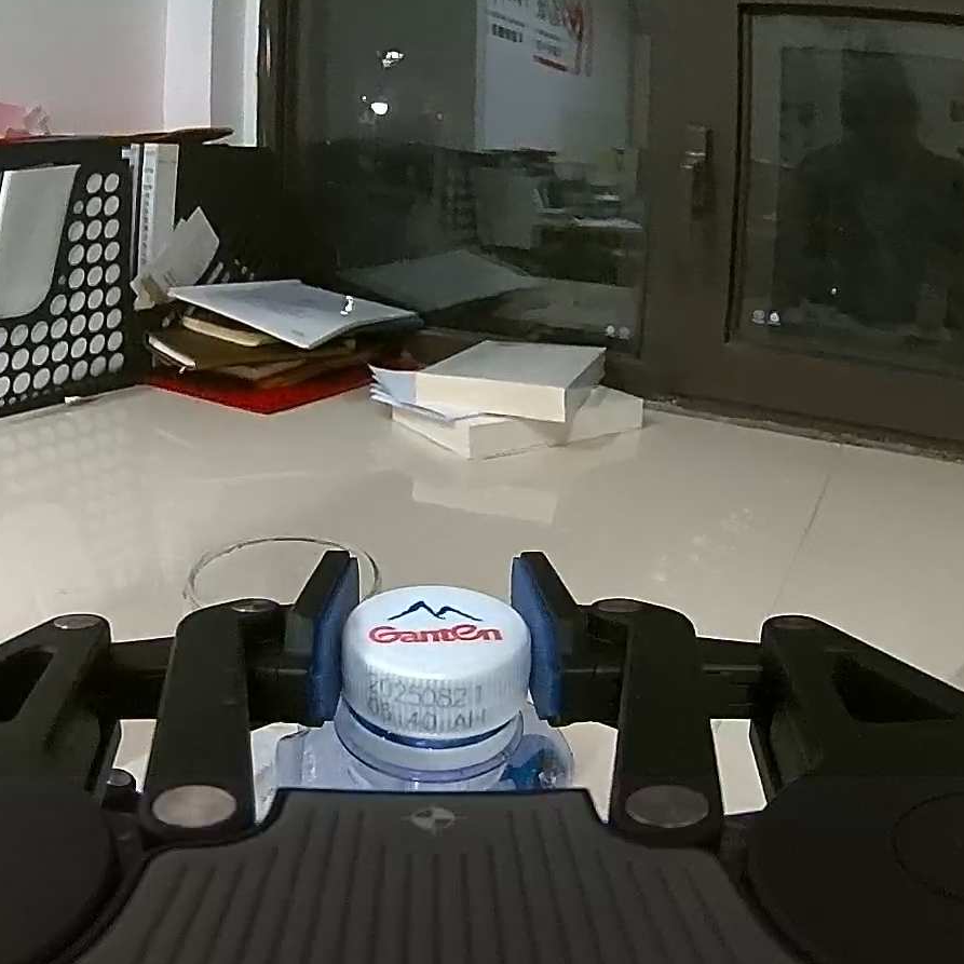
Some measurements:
To fit around the white cap located at (435, 663), the fingers should spread 2.5 cm.
The range from the camera to the white cap located at (435, 663) is 10.0 cm.
